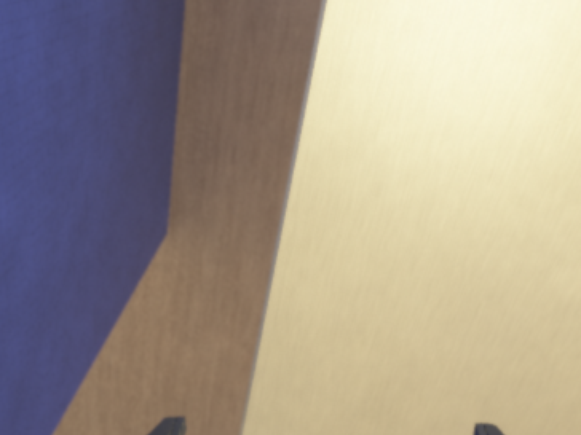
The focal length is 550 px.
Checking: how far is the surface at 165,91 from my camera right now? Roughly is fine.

Roughly 1100 millimetres from the viewpoint.

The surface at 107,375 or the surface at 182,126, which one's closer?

The surface at 182,126 is closer to the camera.

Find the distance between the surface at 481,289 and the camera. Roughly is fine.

Depth: 280 millimetres.

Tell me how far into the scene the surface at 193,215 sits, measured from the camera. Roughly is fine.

Maybe 1344 millimetres.

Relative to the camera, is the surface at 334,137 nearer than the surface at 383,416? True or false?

True

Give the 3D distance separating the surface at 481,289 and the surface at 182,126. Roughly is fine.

Around 1048 millimetres.

